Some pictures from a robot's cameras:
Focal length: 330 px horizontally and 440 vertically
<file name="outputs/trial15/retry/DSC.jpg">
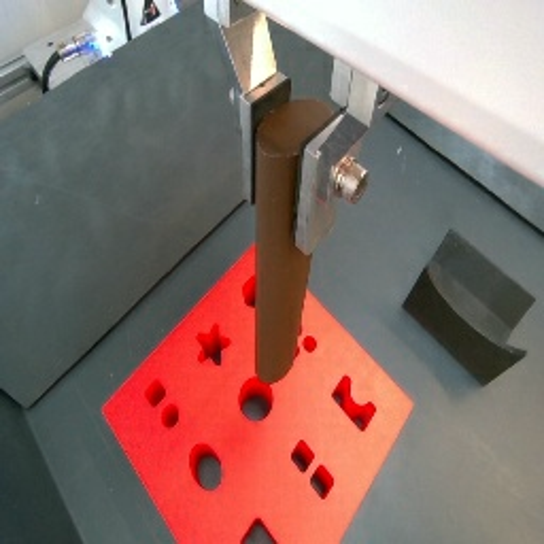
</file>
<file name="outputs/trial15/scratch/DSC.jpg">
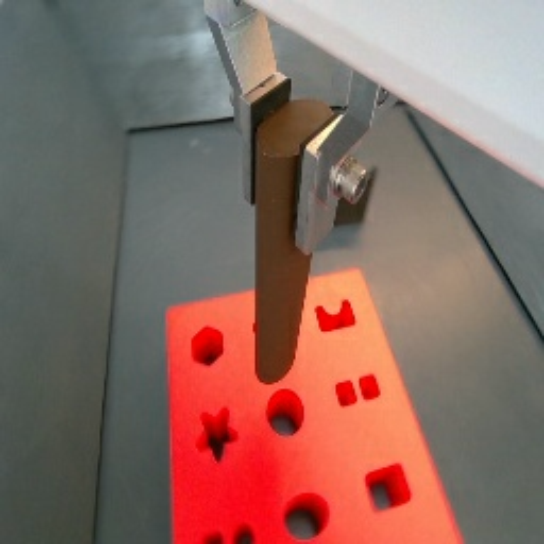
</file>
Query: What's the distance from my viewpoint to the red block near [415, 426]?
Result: Looks like 30.9 centimetres.
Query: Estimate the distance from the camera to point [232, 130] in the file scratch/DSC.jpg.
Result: Maybe 60.4 centimetres.
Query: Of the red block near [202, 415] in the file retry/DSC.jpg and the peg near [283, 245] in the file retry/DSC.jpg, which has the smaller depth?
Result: That's the peg.
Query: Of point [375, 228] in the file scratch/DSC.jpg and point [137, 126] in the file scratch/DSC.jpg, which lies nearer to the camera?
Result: Point [375, 228] in the file scratch/DSC.jpg is nearer the lens.
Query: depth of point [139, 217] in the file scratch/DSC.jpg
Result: Roughly 49.6 centimetres.
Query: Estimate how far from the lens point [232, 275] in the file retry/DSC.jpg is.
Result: Approximately 39.9 centimetres.
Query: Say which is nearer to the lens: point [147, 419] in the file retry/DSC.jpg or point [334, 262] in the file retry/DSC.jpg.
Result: It's point [147, 419] in the file retry/DSC.jpg.
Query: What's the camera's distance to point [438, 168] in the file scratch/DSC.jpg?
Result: 56.7 centimetres or so.
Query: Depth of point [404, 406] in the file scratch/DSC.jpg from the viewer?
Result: 31.8 centimetres or so.
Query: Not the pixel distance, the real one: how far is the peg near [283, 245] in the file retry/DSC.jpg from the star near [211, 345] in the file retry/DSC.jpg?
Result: It comes to 25.4 centimetres.
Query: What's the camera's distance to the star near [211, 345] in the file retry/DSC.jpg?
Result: Close to 38.8 centimetres.
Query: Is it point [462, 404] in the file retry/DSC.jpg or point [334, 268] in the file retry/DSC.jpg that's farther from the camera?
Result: Point [334, 268] in the file retry/DSC.jpg, by depth.
